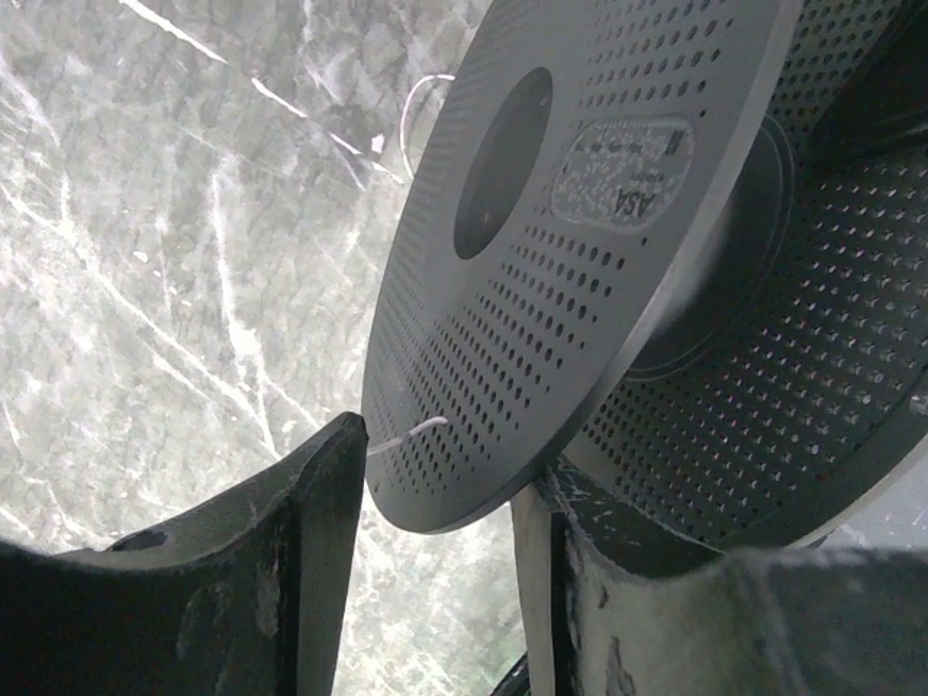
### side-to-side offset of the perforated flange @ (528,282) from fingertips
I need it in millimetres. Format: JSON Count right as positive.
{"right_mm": 20}

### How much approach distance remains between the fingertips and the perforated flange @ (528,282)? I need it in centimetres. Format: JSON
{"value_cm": 1.1}

